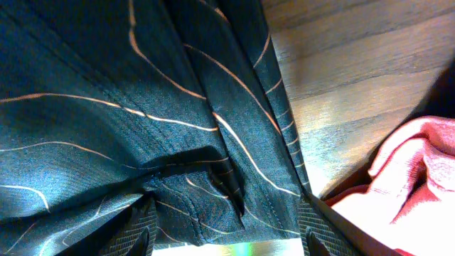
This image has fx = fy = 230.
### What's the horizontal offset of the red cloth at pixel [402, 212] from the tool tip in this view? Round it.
right 8 cm

